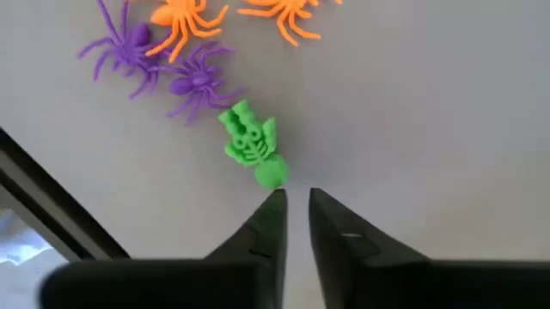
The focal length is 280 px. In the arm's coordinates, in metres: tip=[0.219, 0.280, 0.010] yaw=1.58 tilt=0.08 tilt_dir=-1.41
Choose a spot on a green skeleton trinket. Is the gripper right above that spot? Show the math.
Green skeleton trinket: at (250, 145)
Going straight down, the gripper lands at: (301, 181)
Gap right in the image ≈ -0.021 m
Gap up in the image ≈ 0.019 m
Image right, in the arm's axes = (cos(yaw), sin(yaw)) = (cos(1.58), sin(1.58)) = (-0.009, 1.000)
Image up, in the arm's axes = (-sin(yaw), cos(yaw)) = (-1.000, -0.009)
Move = gap right * image right + gap up * image up = -0.021 * (-0.009, 1.000) + 0.019 * (-1.000, -0.009) = (-0.019, -0.021) m
Target = tip + move = (0.219, 0.280) + (-0.019, -0.021) = (0.200, 0.259) m
Length of the move = sqrt((-0.019)^2 + (-0.021)^2) = 0.028 m
Lined up (within 0.02 m)? 0.028 >= 0.02, so no
